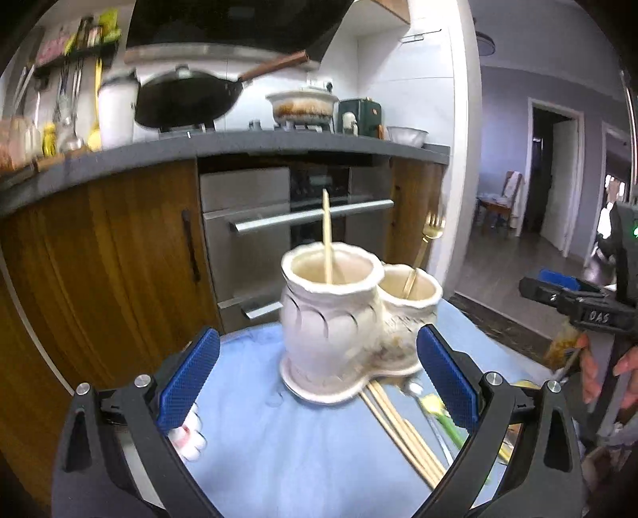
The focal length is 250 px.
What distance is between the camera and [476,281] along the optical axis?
1515mm

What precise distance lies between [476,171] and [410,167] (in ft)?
1.76

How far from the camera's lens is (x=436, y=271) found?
45.69 inches

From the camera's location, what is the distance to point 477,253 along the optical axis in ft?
6.62

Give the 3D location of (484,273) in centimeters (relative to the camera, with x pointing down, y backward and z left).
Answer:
(10.0, -163.0, -134.3)

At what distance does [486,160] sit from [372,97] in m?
2.58

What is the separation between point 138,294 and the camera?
0.39m

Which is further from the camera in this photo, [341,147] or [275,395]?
[341,147]

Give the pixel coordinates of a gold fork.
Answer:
(423, 247)

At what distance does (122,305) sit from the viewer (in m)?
0.37

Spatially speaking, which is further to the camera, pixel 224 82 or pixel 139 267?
pixel 224 82

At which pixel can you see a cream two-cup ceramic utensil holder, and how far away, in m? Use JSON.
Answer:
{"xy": [331, 315], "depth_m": 0.182}

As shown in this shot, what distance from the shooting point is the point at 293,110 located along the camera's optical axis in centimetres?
71.0

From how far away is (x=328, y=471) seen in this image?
16.2 centimetres

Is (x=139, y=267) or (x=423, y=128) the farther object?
(x=423, y=128)

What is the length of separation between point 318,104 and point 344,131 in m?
0.37

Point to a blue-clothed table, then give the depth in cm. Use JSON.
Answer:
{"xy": [255, 438], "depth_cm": 18.7}

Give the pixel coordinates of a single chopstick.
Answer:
(327, 235)

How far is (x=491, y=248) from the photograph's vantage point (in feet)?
7.07

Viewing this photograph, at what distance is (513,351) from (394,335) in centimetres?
118.5

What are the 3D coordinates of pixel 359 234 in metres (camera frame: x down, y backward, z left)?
(-0.082, -0.749, -0.135)
